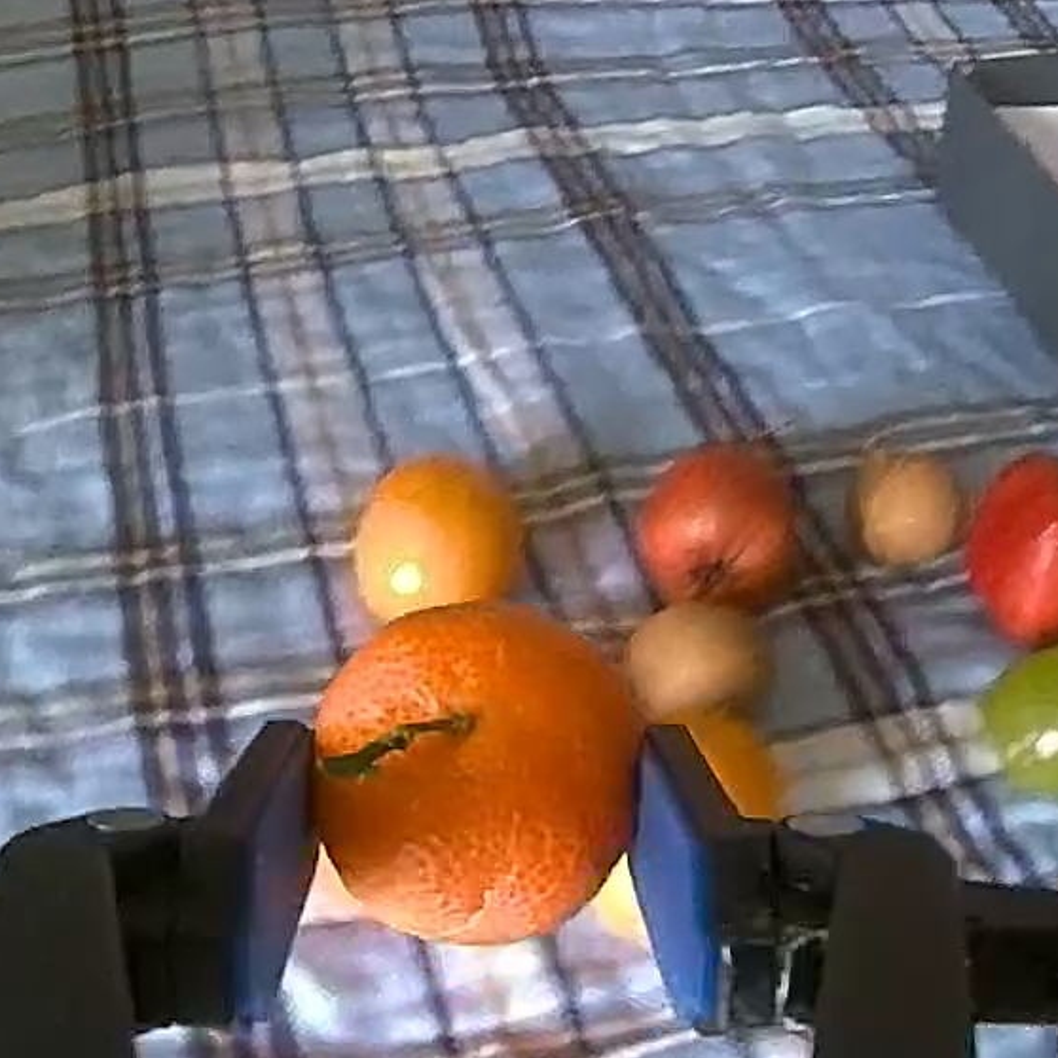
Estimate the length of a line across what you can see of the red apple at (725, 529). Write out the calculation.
Real size ≈ 3.1 cm
Edge pixels: (634, 529), (802, 529)
Size in the image = 802 − 634 = 168 px
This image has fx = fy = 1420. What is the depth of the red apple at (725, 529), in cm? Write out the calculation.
Depth = focal length × real size ÷ size in the image = 1420 × 3.1 ÷ 168 = 26.2 cm
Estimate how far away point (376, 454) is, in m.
0.301
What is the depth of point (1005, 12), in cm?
46.8
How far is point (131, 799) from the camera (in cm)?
23.6
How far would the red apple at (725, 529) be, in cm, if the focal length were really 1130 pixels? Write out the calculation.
Depth = focal length × real size ÷ size in the image = 1130 × 3.1 ÷ 168 = 20.9 cm
